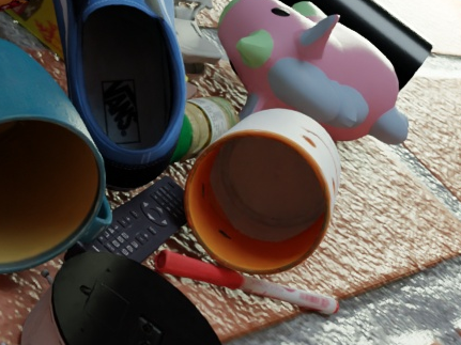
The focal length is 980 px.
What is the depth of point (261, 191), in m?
0.55
